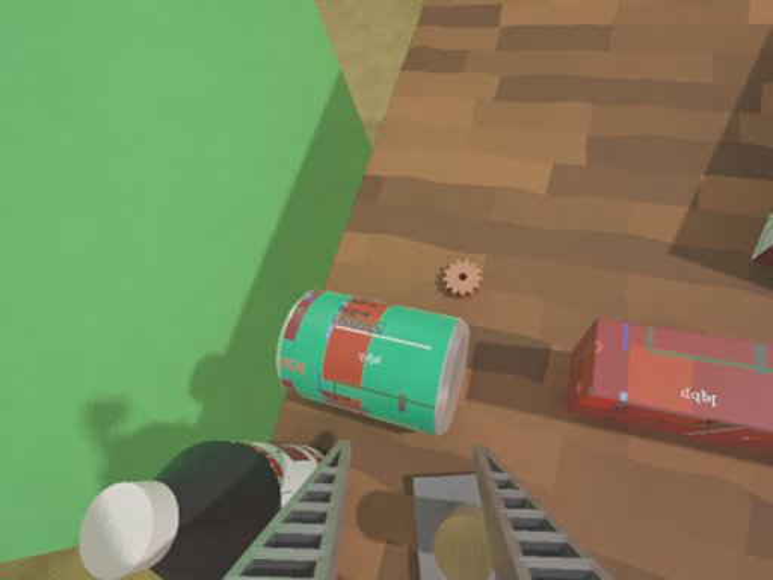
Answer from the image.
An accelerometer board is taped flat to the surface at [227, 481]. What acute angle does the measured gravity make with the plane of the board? about 29°
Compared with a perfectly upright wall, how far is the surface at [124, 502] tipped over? about 90°
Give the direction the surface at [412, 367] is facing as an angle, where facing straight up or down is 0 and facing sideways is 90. about 9°
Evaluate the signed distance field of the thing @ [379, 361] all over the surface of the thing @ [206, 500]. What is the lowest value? about 3.0 cm
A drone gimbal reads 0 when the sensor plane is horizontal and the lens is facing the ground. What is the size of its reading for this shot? about 25°
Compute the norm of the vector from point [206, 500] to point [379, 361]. about 10.8 cm
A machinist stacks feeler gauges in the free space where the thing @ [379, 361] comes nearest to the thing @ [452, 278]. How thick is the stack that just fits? about 3.3 cm
